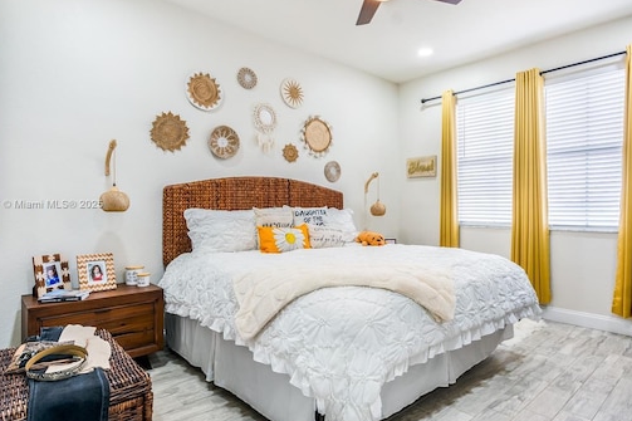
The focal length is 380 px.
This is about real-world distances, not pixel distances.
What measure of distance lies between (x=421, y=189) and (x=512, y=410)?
3.25m

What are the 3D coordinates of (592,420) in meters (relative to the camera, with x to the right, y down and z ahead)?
(1.49, 1.13, 1.96)

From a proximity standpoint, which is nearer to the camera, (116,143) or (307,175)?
(116,143)

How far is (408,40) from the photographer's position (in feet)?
12.7

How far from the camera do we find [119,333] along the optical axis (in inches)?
105

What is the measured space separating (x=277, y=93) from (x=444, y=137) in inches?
82.8

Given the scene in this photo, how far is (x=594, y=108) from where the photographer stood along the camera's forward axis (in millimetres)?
3460

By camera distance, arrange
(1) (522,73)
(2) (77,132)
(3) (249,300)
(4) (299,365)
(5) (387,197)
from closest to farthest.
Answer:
(4) (299,365) < (3) (249,300) < (2) (77,132) < (1) (522,73) < (5) (387,197)

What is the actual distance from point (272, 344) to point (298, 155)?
2654 millimetres

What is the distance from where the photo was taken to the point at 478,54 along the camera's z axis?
418 cm

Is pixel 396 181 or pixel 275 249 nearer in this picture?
pixel 275 249

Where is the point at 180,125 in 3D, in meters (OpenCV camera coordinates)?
(-1.16, -0.74, 3.38)

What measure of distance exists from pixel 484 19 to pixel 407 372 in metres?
3.14

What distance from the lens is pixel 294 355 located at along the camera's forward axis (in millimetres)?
1759

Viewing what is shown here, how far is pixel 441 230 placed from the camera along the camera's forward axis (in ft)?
15.3

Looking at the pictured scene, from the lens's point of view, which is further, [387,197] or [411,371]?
[387,197]

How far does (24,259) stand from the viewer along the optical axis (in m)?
2.70

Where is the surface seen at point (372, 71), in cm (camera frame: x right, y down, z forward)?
(74, -181, 485)

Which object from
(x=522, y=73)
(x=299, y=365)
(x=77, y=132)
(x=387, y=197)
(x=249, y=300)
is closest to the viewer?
(x=299, y=365)

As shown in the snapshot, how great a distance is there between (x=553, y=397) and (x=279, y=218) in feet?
8.00

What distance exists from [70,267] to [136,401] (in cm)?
172

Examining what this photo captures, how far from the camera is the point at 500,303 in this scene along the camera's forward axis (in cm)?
240

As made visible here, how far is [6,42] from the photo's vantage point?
263 centimetres
